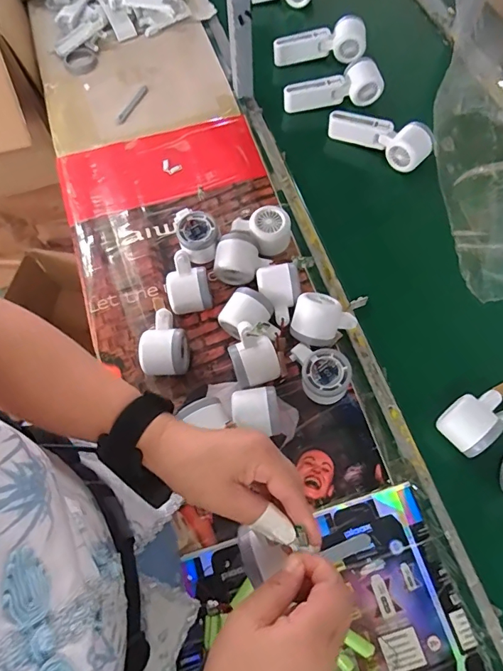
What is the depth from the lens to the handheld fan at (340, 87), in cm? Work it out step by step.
Edge pixels: (284, 111), (381, 75)
Real span parallel to the image plane ≈ 17.9 cm
Span in the image = √((381 - 284)² + (111 - 75)²) = 103 px
Focal length ≈ 450 px
Depth = focal length · real span / span in the image = 450 · 17.9 / 103 = 78.2 cm
